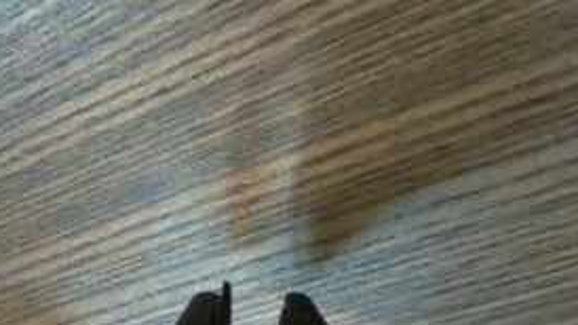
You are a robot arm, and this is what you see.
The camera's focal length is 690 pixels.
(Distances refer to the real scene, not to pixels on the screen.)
**need distance point [252, 209] to point [429, 169]**
approximately 2.6 cm

**Depth reading at point [13, 292]?**
approximately 11.9 cm

**Distance of point [13, 292] relative to point [294, 167]?**
approximately 5.8 cm

